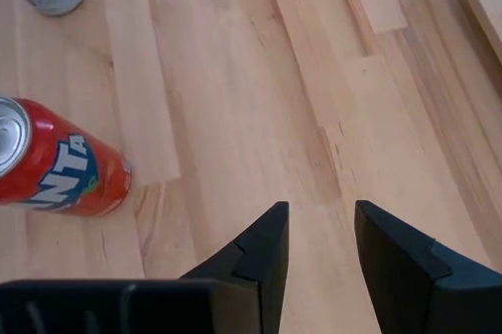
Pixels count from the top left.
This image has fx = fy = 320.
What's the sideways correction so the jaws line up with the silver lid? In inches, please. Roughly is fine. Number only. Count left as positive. 7
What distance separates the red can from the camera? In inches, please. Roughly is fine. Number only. 8
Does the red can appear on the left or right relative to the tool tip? left
